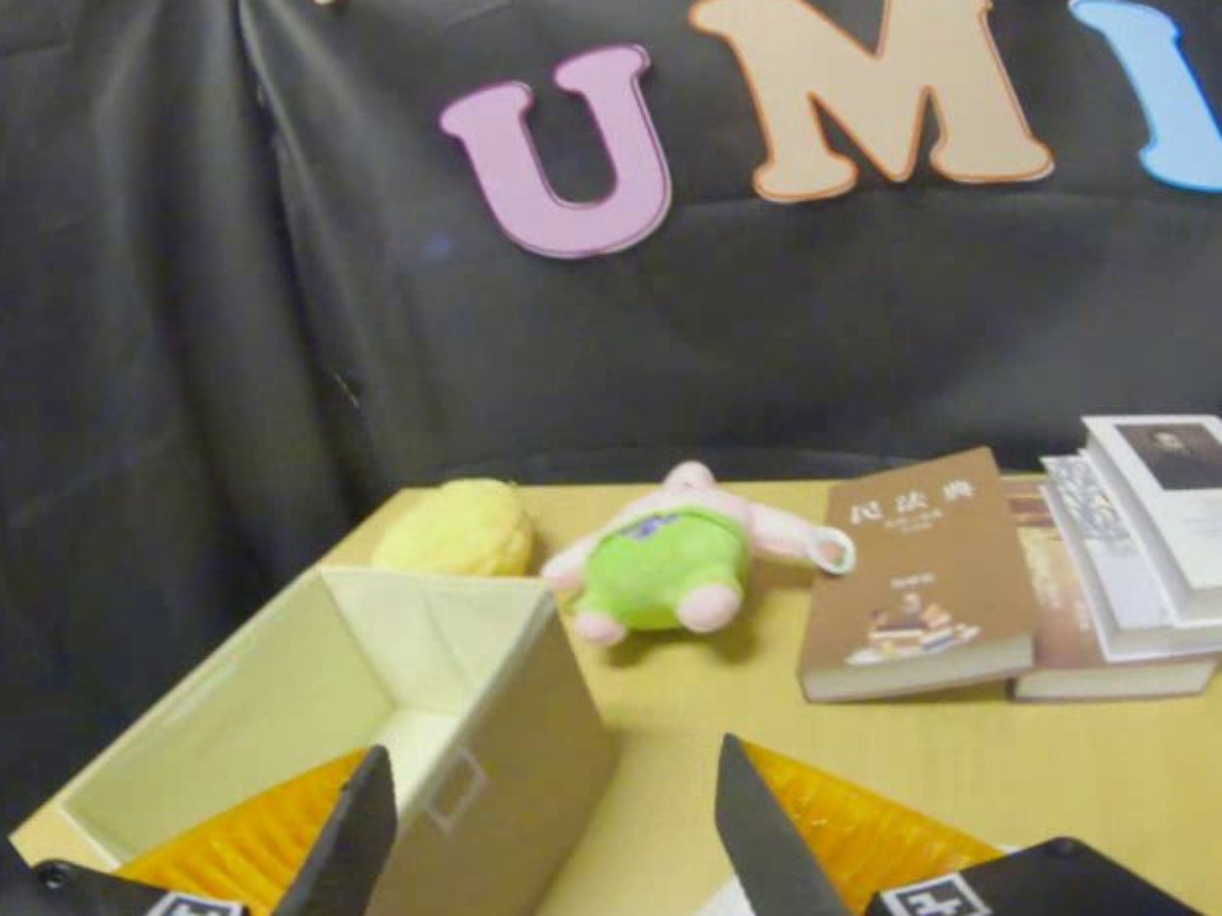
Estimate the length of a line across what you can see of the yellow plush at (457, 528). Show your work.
Actual size ~ 15.5 cm
Edge pixels: (383, 528), (534, 528)
Size in the image = 534 - 383 = 151 px
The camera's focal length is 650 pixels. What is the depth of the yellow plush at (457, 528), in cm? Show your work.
Depth = focal length * actual size / size in the image = 650 * 15.5 / 151 = 66.7 cm
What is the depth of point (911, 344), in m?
0.680
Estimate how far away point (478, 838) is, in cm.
26.8
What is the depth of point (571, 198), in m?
0.777
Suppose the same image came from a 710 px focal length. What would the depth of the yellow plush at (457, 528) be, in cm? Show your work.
Depth = focal length * actual size / size in the image = 710 * 15.5 / 151 = 72.9 cm
